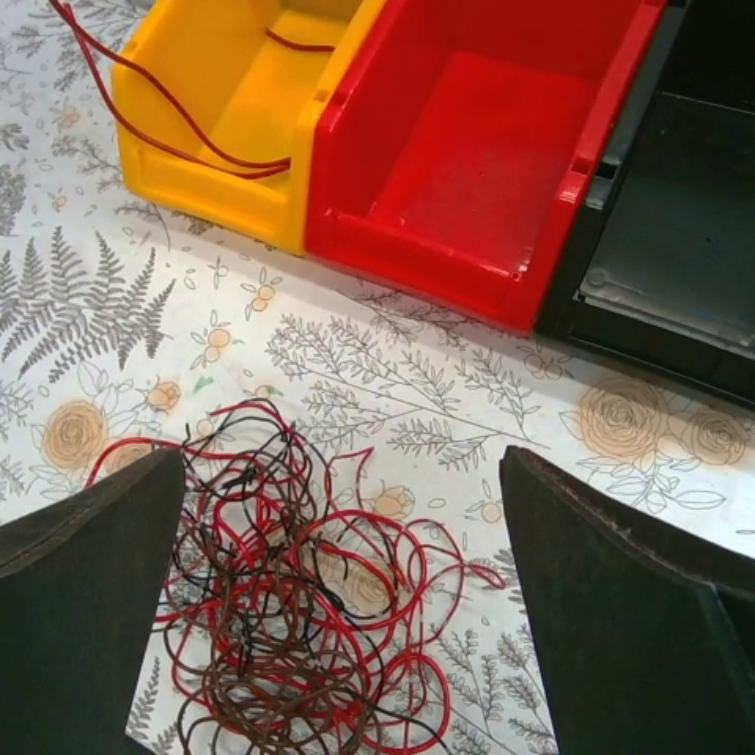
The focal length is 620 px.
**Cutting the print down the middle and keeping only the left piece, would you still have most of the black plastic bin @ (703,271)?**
no

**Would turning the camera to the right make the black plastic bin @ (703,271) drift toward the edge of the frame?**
no

